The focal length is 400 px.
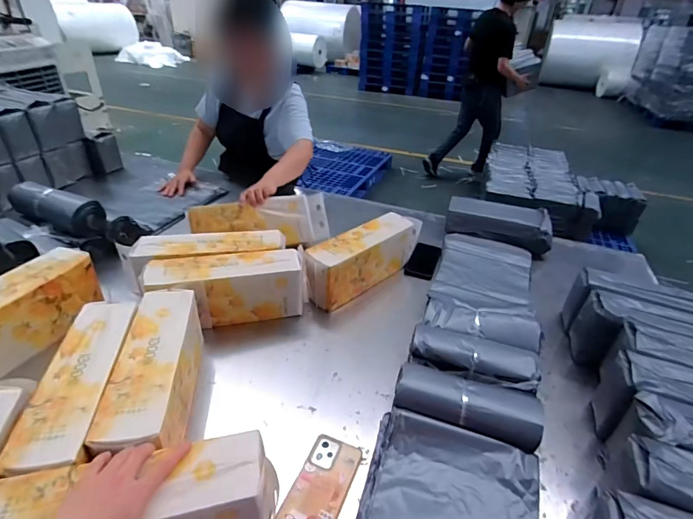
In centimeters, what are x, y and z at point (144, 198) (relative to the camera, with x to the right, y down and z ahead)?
(-67.8, -20.6, 137.6)

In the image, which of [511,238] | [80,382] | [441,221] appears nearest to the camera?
[80,382]

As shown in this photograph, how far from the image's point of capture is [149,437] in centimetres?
52.2

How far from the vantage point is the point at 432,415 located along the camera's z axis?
2.165 ft

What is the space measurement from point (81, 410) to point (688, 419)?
846 mm

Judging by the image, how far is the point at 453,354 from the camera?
0.735 m

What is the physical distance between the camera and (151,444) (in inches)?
20.01

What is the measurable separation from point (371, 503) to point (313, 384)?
0.243 metres

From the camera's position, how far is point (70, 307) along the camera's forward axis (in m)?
0.828

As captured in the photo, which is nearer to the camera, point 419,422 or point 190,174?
point 419,422

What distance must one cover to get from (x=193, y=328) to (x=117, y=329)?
121mm

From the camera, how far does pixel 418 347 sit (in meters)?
0.737

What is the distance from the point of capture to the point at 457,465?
618mm

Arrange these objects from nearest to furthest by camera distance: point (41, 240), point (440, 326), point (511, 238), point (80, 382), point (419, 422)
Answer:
1. point (80, 382)
2. point (419, 422)
3. point (440, 326)
4. point (41, 240)
5. point (511, 238)

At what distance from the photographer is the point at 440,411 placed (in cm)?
65.8

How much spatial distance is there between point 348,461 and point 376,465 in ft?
0.145

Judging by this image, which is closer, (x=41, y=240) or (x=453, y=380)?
(x=453, y=380)

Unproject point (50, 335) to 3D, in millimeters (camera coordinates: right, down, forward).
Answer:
(-576, 149, 803)

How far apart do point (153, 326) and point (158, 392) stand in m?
0.146

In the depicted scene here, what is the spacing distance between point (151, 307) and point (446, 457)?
0.562 m

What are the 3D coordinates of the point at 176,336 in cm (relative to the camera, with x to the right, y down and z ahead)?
(-27.6, 12.7, 66.6)

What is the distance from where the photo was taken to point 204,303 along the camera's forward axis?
2.696 feet

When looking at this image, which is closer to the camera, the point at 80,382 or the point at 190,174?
the point at 80,382
